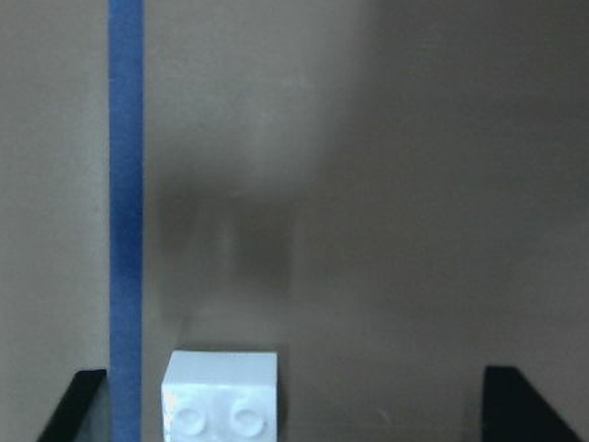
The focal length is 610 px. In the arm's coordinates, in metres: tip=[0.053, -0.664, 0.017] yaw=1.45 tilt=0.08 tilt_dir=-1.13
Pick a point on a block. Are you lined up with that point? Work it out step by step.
Block: pixel (218, 412)
Where the gripper would land: (298, 331)
Error right in the image ≈ -0.022 m
Error up in the image ≈ -0.017 m
Image right, in the arm's axes = (cos(yaw), sin(yaw)) = (cos(1.45), sin(1.45)) = (0.121, 0.993)
Image up, in the arm's axes = (-sin(yaw), cos(yaw)) = (-0.993, 0.121)
Move = error right × image right + error up × image up = -0.022 × (0.121, 0.993) + (-0.017) × (-0.993, 0.121) = (0.014, -0.024) m
New position = tip + move = (0.053, -0.664) + (0.014, -0.024) = (0.067, -0.688) m
Length of the move = √(0.014² + (-0.024)²) = 0.028 m
Lined up (within 0.02 m)? 0.028 ≥ 0.02, so no
